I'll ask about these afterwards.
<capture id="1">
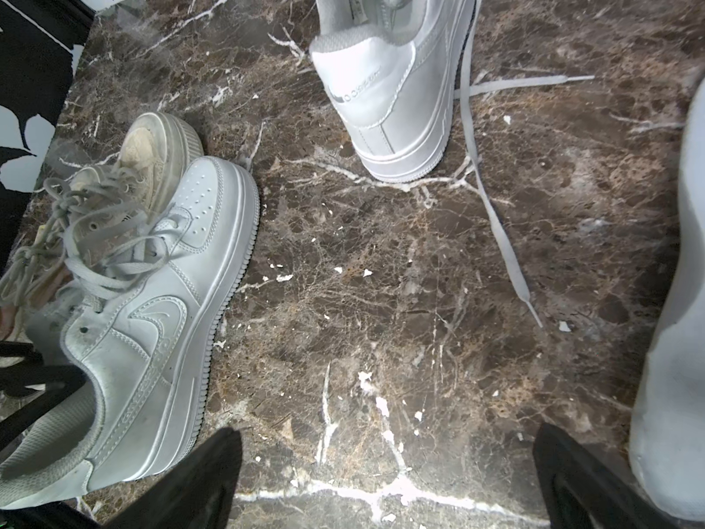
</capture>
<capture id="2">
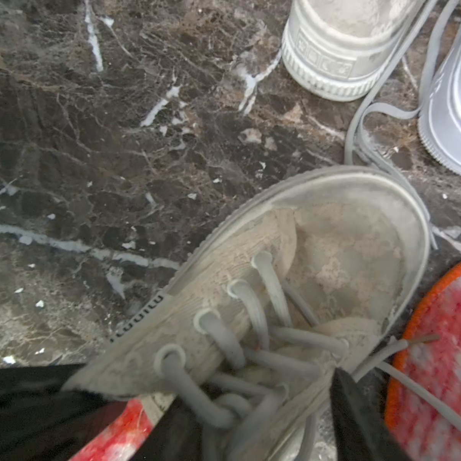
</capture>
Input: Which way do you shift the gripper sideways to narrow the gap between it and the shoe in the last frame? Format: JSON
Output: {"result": "right"}
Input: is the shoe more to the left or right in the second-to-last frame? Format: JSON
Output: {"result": "left"}
